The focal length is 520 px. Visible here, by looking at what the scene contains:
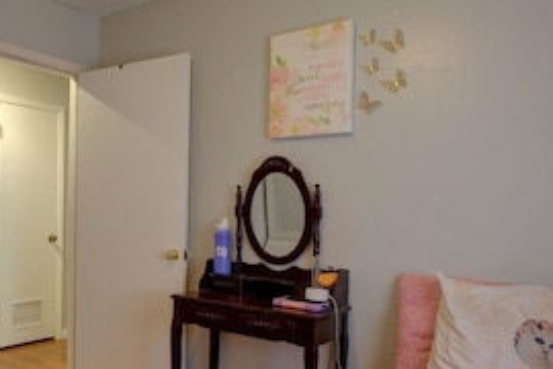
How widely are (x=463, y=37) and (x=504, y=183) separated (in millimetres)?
606

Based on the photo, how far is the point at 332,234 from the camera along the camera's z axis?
2.57 m

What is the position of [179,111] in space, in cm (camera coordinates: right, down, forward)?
(-56, -40, 288)

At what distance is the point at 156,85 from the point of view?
2930 millimetres

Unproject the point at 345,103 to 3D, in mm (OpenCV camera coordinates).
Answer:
(271, -357, 2545)

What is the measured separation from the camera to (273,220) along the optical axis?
106 inches

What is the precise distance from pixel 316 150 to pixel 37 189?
8.45ft

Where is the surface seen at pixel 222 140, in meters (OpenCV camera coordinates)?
(-0.32, -0.23, 2.86)

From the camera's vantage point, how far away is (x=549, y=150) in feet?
7.28

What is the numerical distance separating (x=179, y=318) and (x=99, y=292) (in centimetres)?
76

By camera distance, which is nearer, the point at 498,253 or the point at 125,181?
the point at 498,253

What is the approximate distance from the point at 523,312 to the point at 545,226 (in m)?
0.39

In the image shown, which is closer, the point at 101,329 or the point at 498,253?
the point at 498,253

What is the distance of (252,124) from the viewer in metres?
2.78

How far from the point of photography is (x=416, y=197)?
2418 millimetres

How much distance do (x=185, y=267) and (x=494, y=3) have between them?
1817 mm

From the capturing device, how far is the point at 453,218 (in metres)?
2.35

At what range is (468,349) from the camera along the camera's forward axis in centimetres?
195

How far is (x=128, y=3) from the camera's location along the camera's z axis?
3.14 meters

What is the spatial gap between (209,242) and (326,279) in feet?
2.44

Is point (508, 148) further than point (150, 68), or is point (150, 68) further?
point (150, 68)
